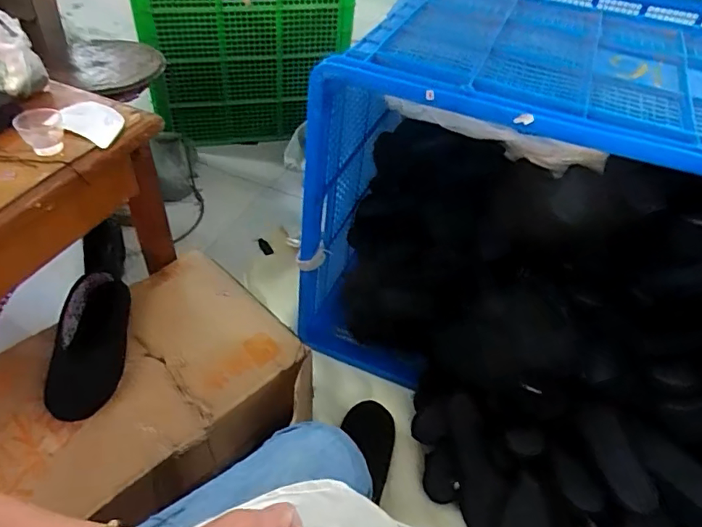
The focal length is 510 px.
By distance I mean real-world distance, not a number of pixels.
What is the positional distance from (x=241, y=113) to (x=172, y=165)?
32.6 cm

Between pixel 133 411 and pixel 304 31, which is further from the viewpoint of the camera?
pixel 304 31

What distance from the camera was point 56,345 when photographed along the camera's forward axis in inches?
29.50

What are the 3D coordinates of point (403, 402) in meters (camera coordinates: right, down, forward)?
(0.107, 0.289, 1.068)

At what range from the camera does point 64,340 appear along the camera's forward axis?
0.751 metres

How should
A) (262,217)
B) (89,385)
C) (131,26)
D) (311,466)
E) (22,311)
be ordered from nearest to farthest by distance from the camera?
(311,466)
(89,385)
(22,311)
(262,217)
(131,26)

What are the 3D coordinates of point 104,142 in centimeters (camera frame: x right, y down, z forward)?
(-34.5, -16.8, 69.1)

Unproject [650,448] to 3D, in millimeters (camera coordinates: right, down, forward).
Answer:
(460, 287, 816)

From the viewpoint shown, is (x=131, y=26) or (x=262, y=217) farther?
(x=131, y=26)

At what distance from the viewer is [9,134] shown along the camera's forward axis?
643 millimetres

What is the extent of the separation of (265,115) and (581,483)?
4.309 feet

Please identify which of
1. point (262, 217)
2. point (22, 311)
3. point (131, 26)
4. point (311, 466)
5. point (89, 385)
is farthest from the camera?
point (131, 26)

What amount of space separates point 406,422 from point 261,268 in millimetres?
544

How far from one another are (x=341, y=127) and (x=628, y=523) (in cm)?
77.1

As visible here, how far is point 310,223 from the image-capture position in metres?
0.930

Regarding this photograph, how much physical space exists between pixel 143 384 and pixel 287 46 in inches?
43.31

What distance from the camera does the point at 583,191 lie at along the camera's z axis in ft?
3.271

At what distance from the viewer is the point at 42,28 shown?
1208mm

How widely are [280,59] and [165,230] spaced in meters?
0.862

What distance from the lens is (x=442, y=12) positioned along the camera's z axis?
3.206 feet

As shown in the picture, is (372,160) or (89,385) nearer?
(89,385)

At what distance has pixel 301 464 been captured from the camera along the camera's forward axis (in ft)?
1.693

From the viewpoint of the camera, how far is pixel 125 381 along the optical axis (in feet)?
2.378
